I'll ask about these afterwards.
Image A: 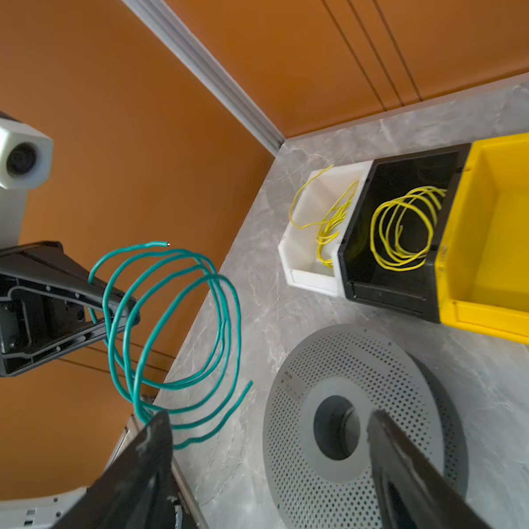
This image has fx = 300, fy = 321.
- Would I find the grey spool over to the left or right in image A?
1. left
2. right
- 2.
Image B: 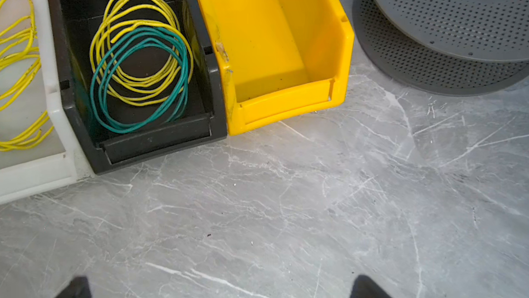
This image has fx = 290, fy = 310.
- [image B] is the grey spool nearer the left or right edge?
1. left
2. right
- 2.
